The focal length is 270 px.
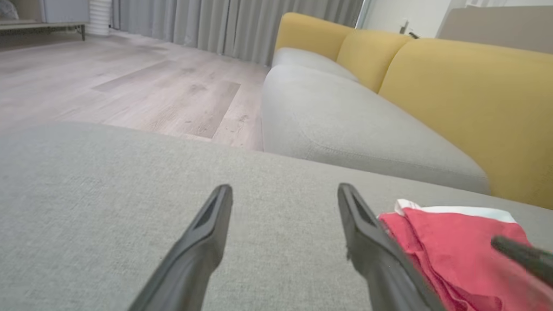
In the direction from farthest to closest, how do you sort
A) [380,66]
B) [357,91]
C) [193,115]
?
[380,66]
[193,115]
[357,91]

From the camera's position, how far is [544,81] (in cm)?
65.6

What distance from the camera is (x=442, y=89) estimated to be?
3.424 ft

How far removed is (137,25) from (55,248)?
12.924 feet

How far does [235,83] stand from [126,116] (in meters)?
1.210

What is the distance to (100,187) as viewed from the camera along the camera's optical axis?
0.245m

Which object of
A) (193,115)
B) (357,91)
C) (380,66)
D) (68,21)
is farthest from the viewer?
(68,21)

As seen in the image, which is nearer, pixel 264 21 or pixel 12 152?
pixel 12 152

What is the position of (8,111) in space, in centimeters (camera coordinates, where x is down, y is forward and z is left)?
(-17.7, 105.1, 108.0)

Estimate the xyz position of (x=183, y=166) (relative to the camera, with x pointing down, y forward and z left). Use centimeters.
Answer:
(1.3, 31.0, 10.8)

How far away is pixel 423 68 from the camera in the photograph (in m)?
1.212

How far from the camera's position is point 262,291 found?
18.0cm

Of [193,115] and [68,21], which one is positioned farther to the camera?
[68,21]

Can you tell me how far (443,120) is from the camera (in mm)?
989

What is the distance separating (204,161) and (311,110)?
1.572ft

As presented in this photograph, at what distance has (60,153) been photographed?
0.288 metres

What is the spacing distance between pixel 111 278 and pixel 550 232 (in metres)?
0.554

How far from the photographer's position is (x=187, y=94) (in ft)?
5.768

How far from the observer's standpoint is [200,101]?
1703mm

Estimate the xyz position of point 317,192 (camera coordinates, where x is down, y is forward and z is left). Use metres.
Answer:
(0.044, 0.311, -0.048)

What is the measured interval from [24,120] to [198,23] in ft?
9.246

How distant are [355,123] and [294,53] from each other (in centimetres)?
172.9

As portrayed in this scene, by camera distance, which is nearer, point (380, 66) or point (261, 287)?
point (261, 287)
